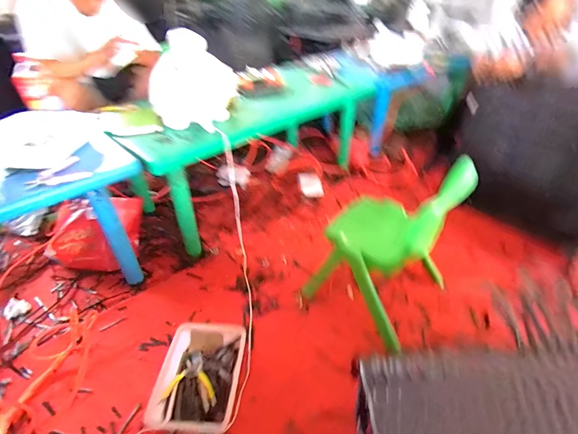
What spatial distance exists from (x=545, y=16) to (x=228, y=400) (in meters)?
2.10

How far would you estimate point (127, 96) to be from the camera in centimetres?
180.0

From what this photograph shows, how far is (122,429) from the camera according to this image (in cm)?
82.5

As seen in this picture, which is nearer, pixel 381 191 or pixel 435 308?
pixel 435 308

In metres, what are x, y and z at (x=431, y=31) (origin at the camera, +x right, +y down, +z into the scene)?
(1.057, -1.378, 2.347)

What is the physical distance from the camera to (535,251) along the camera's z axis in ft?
4.46

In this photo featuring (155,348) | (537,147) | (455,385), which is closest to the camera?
(455,385)

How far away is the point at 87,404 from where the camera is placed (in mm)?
868

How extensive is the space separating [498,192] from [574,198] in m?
0.29

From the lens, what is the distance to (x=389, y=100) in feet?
6.31

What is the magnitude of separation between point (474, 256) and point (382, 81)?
3.656 ft

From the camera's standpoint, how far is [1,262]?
1.32 meters

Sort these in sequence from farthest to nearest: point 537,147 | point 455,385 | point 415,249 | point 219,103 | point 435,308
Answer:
point 537,147 → point 219,103 → point 435,308 → point 415,249 → point 455,385

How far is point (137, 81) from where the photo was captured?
1.77 metres

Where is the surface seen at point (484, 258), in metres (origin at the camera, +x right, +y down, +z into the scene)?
(0.875, 0.188, 1.415)

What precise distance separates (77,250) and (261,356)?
0.86 m

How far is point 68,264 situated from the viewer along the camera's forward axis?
1.27m

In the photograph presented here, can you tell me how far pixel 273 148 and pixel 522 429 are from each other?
1.91 m

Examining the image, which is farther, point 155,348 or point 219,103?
point 219,103

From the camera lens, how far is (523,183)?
4.869 feet

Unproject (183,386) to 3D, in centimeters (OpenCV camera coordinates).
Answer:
(-29.5, 47.3, 88.3)

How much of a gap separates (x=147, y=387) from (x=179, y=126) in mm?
934
